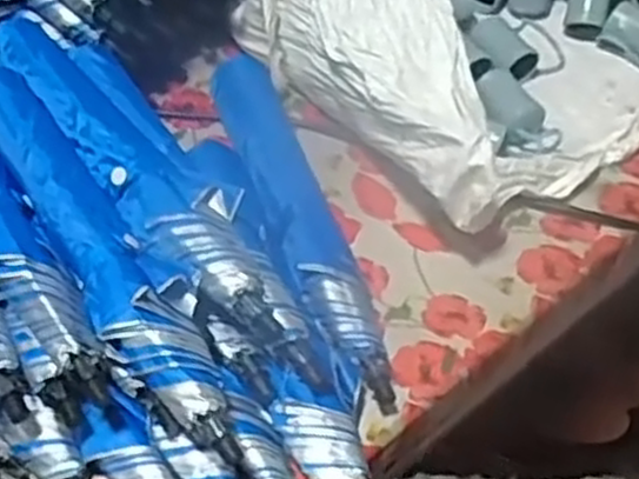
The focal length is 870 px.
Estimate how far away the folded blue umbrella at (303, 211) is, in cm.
67.0
